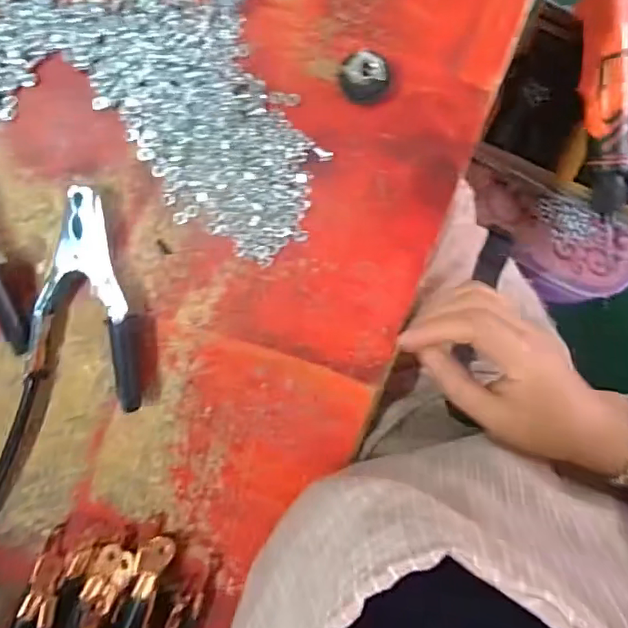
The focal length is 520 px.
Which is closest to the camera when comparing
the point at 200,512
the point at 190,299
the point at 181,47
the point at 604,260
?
the point at 181,47

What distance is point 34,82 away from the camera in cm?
31.5

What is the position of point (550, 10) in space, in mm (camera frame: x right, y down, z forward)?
(255, -333, 542)

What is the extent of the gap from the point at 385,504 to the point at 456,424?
0.552 feet

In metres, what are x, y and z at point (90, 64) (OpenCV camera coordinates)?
(-0.147, -0.163, 0.306)

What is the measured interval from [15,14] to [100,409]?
274 mm

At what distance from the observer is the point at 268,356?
0.360 meters

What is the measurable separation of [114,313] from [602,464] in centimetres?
29.9

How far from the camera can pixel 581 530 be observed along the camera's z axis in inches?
11.08

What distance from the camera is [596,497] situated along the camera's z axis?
1.106 ft

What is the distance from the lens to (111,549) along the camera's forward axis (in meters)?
0.382

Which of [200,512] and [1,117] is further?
[200,512]

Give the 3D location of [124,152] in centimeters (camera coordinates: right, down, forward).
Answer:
(-12.7, -10.9, 32.5)

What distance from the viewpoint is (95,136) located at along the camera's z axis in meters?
0.322

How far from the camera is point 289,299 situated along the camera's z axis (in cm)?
34.9

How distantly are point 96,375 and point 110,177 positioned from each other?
0.137 m

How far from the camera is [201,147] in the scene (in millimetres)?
314

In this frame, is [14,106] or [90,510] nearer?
[14,106]

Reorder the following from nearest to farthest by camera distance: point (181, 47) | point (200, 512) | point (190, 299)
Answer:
point (181, 47), point (190, 299), point (200, 512)

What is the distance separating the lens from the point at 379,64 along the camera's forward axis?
291 millimetres

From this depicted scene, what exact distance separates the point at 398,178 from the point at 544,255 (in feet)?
1.295

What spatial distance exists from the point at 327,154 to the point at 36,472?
0.302 metres

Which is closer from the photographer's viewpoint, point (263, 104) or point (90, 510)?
point (263, 104)
